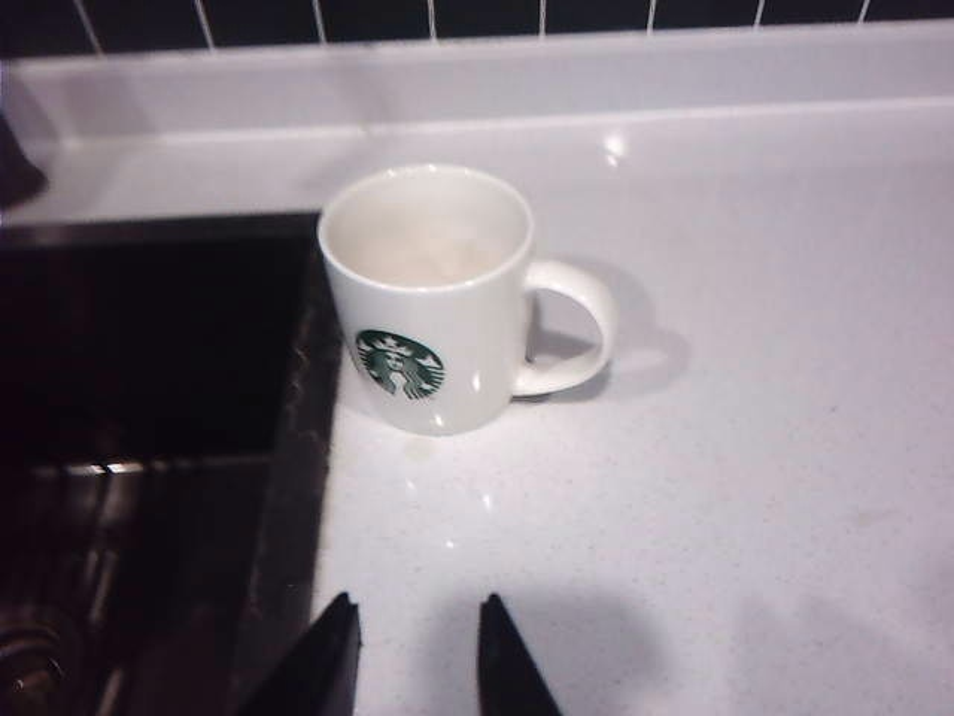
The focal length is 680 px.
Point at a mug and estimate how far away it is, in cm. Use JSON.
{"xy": [409, 267], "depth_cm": 31.5}
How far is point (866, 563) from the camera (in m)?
0.262
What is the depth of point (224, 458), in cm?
54.0
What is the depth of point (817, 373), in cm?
33.0
